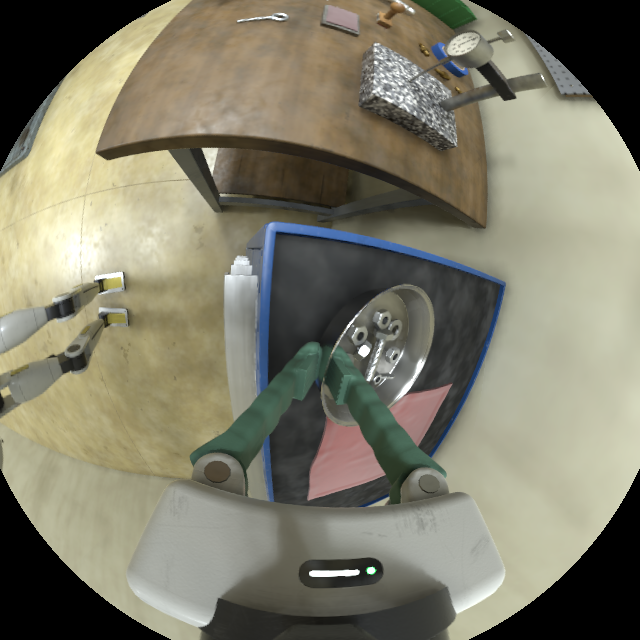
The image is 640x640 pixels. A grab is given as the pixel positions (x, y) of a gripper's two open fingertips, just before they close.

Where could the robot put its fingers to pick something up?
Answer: [[266, 15], [288, 24]]

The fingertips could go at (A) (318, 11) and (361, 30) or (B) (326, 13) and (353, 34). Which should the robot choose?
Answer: A

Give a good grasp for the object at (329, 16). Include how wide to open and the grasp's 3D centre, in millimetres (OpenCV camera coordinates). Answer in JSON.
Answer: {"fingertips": [[316, 14], [362, 29]], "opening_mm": 90, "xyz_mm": [35, -527, 86]}

